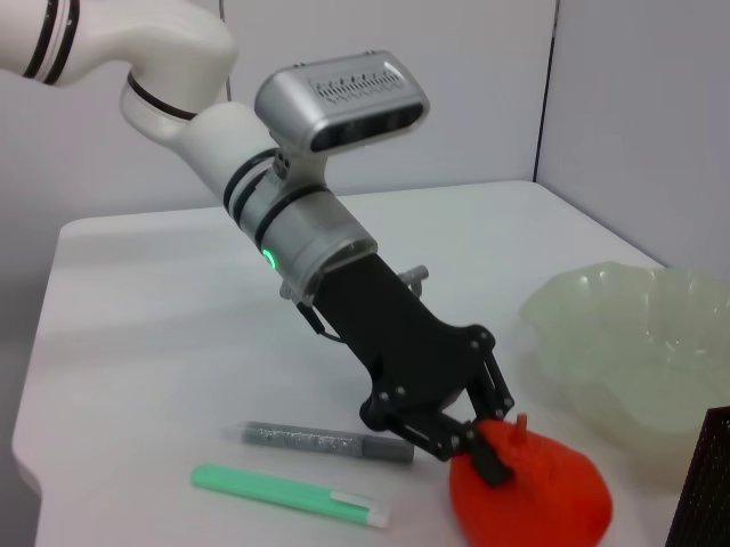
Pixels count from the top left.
Along the viewing direction, how far away is the orange near (536, 496)? Tell me briefly.
About 350 mm from the camera.

For point (319, 517) and point (541, 393), which is farther from the camera? Tell me briefly.
I'd go with point (541, 393).

I'd like to know the distance between point (541, 393) and the orange near (536, 496). Tell me briefly.
Best guess: 178 mm.

Camera-to-point (289, 227) range? Tell me briefly.
I'd say 397 mm.

How much distance separates the camera from point (92, 35)? Tell me briefly.
Maybe 397 mm.

distance from point (92, 35) to point (170, 522)? Tell me briefly.
The distance is about 283 mm.

Work out how far point (170, 522) is from the camera's viewpoint. Tell me briefly.
I'd estimate 403 mm.

